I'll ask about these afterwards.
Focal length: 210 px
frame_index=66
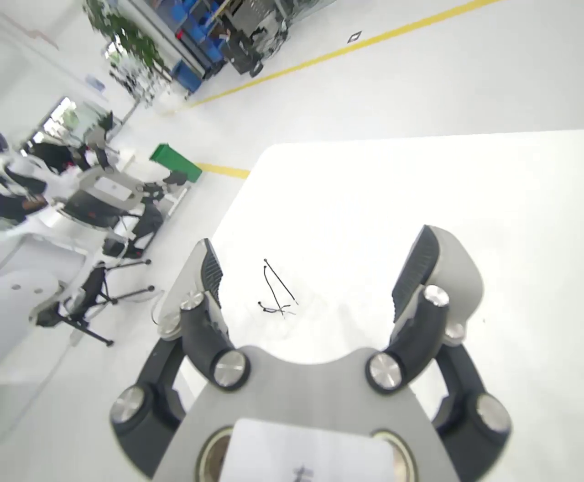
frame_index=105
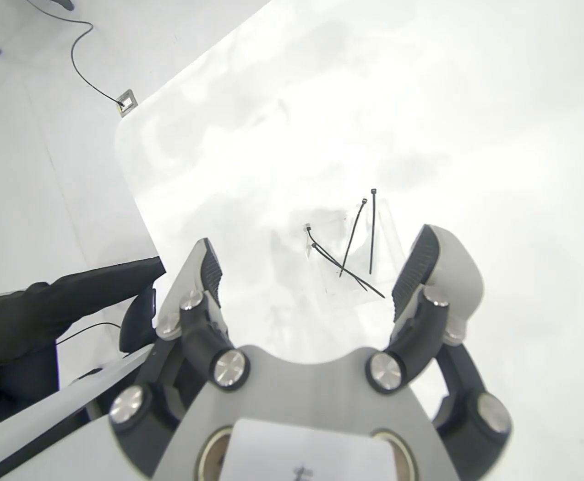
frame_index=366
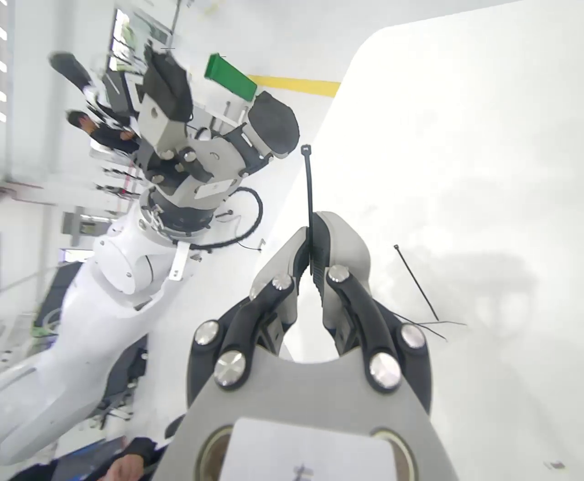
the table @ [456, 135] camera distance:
0.25m
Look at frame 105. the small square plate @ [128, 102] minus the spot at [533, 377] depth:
0.98m
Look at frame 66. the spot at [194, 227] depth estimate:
2.10m
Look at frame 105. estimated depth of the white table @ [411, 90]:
0.21m
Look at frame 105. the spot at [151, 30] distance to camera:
1.12m
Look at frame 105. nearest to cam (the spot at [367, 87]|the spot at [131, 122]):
the spot at [367, 87]
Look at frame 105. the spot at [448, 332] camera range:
0.07m
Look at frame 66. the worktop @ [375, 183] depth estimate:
0.36m
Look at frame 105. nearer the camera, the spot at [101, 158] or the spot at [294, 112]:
the spot at [294, 112]
